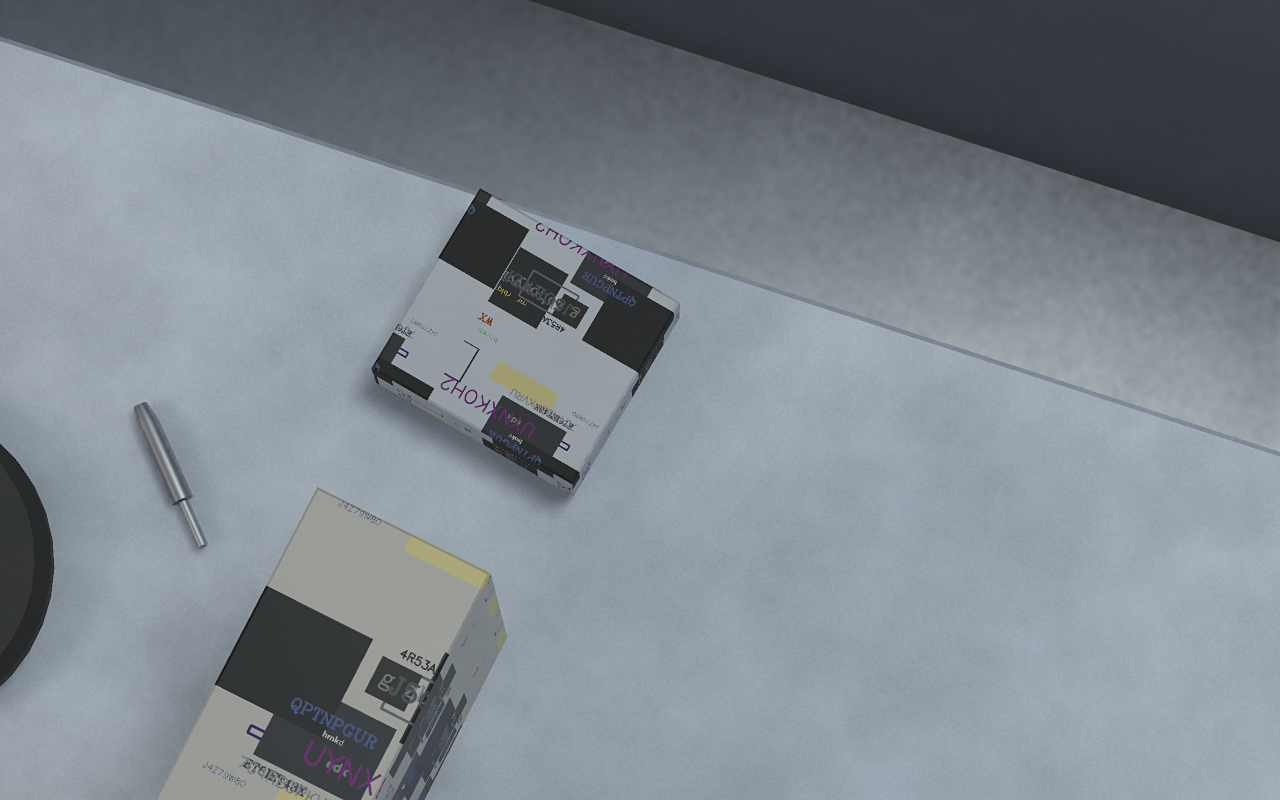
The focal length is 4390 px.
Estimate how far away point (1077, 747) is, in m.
1.501
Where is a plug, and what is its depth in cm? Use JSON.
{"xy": [168, 468], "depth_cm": 150.9}
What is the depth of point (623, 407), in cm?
151.0
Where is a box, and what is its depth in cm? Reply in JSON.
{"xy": [526, 342], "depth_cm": 149.4}
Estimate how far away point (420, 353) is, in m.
1.494
